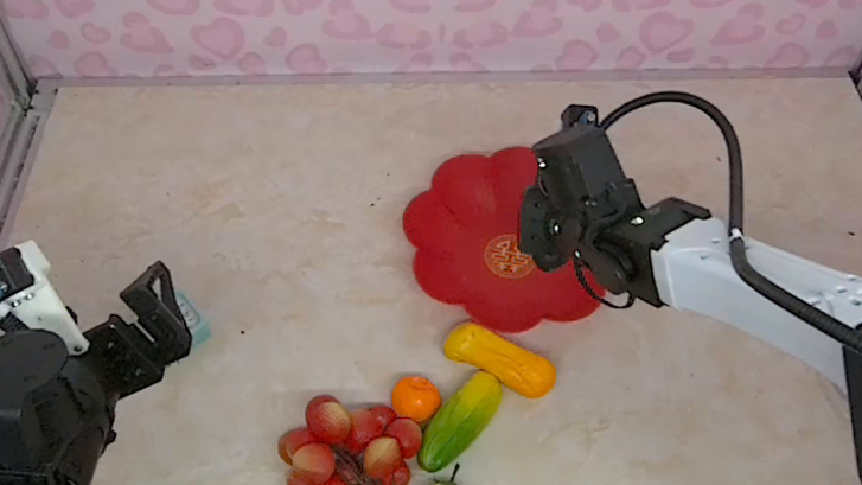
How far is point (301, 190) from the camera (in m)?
1.12
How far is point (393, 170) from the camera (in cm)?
113.3
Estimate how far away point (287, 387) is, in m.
0.95
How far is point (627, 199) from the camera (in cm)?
74.3
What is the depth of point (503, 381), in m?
0.92
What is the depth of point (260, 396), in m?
0.94
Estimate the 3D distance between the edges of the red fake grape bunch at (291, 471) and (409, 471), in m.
0.12
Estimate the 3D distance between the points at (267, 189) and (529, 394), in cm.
41.5
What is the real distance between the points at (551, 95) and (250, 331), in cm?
52.5
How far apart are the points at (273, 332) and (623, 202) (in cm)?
44.3
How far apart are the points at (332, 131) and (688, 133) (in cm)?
47.3
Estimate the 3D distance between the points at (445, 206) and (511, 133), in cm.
17.9
